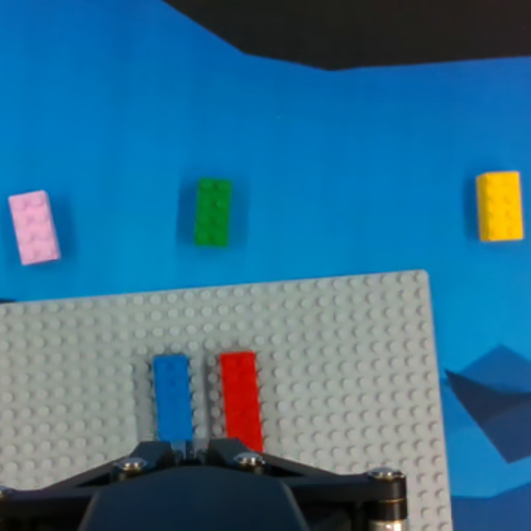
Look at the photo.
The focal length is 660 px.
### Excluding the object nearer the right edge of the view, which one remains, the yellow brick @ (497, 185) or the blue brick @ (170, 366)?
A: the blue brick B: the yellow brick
A

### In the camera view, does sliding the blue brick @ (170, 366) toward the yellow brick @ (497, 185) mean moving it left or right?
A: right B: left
A

